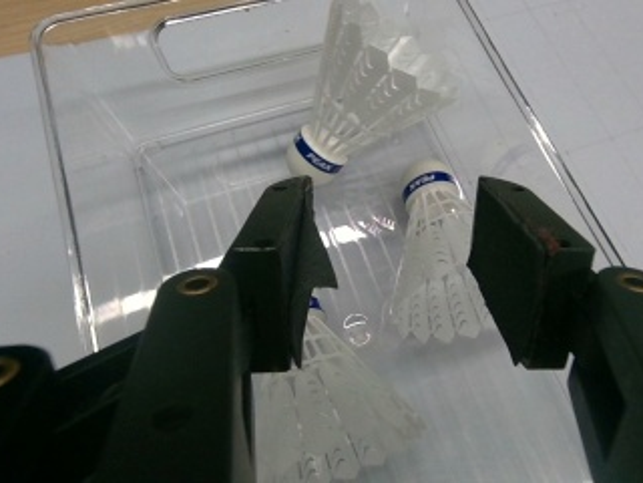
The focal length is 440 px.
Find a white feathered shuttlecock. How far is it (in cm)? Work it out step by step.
Pixel: (441, 310)
Endpoints: (415, 166), (446, 341)
Size in the image = sqrt((446 - 415)**2 + (341 - 166)**2) = 178 px
Physical size ~ 7.9 cm
Depth = focal length * physical size / size in the image = 440 * 7.9 / 178 = 19.5 cm
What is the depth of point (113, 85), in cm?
23.4
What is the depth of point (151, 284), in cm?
19.7
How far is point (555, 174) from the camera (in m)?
0.235
